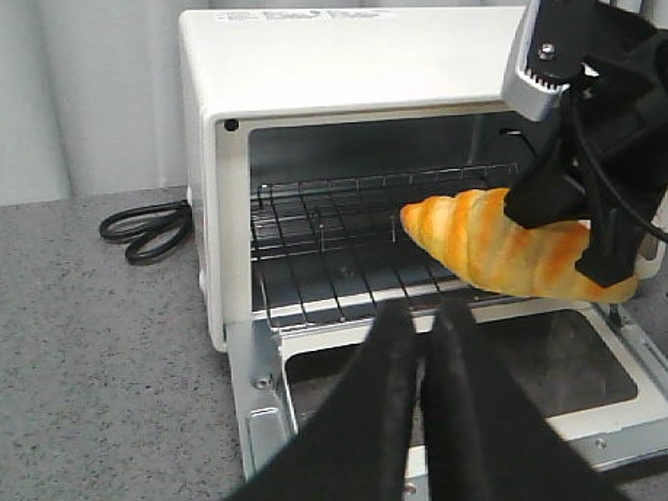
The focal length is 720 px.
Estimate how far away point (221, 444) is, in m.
0.450
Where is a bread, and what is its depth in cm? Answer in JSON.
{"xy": [464, 230], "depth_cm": 44.1}
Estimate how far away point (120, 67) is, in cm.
66.7
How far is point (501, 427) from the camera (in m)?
0.076
